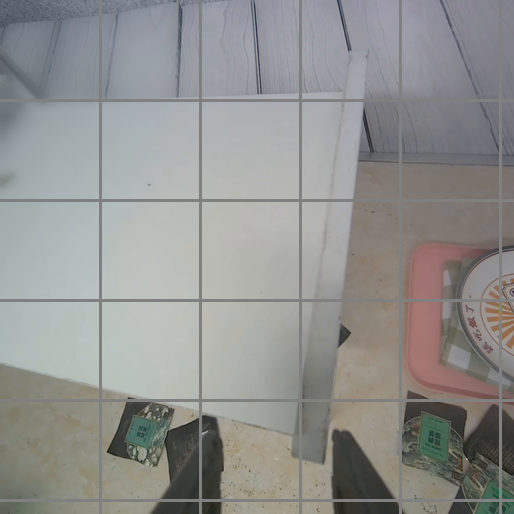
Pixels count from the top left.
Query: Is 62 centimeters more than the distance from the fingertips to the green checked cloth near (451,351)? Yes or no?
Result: Yes.
